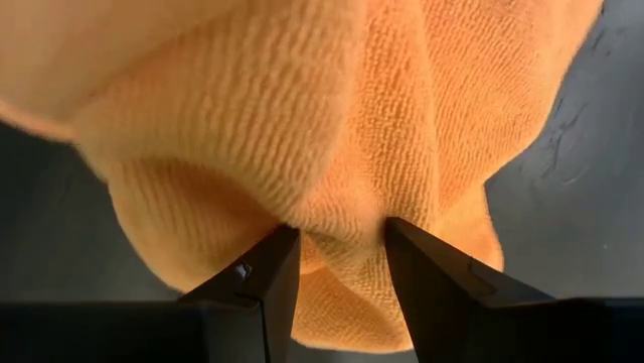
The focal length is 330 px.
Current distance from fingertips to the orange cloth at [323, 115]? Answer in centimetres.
about 4.3 centimetres
